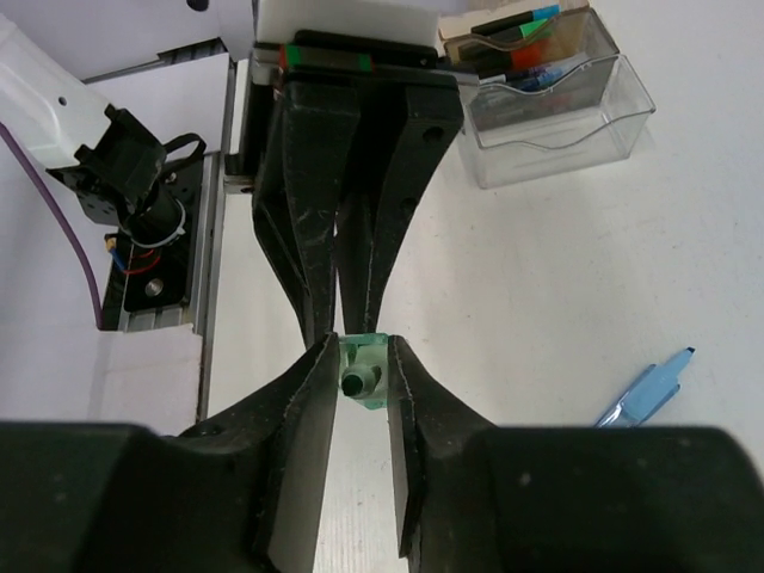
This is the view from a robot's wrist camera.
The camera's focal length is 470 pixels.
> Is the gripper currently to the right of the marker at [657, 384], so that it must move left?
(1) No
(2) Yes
1
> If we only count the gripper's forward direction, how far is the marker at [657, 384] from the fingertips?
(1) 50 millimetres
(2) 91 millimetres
2
